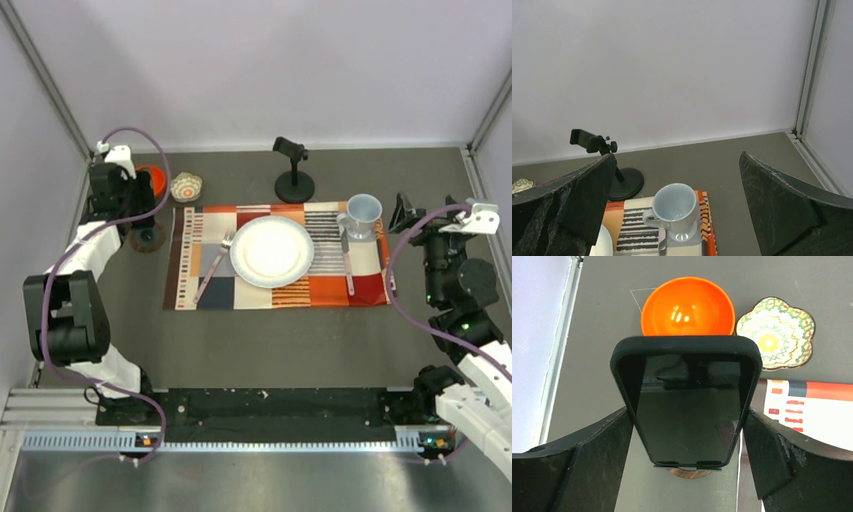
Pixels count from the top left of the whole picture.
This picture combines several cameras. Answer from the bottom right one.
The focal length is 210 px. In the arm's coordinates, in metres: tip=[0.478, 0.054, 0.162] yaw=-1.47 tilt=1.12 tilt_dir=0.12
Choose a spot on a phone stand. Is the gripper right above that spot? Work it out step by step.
Phone stand: at (690, 472)
Where the gripper would land: (686, 411)
Gap right in the picture ≈ -0.003 m
Gap up in the picture ≈ -0.061 m
Picture right, in the arm's axes = (cos(yaw), sin(yaw)) = (cos(-1.47), sin(-1.47)) = (0.101, -0.995)
Picture up, in the arm's axes = (-sin(yaw), cos(yaw)) = (0.995, 0.101)
Move = gap right × picture right + gap up × picture up = -0.003 × (0.101, -0.995) + (-0.061) × (0.995, 0.101) = (-0.061, -0.003) m
New position = tip + move = (0.478, 0.054) + (-0.061, -0.003) = (0.417, 0.051) m
Distance to move = √((-0.061)² + (-0.003)²) = 0.061 m
Lined up (within 0.02 m)? 0.061 ≥ 0.02, so no
